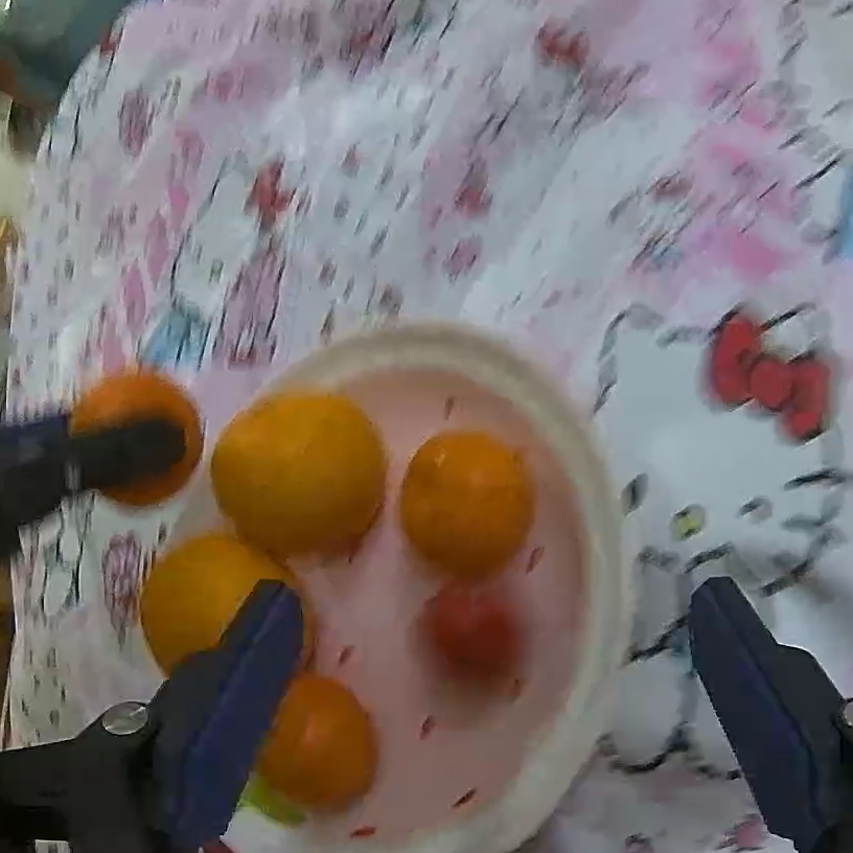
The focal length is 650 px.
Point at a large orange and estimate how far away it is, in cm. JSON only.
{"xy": [297, 469], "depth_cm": 19.6}
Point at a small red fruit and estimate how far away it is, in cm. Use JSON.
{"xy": [476, 628], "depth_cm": 18.6}
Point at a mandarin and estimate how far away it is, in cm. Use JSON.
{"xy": [141, 395], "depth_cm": 16.8}
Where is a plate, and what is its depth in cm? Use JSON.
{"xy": [593, 478], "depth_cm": 17.2}
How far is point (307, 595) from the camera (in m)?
0.230
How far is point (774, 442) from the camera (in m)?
0.160
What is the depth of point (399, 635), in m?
0.206
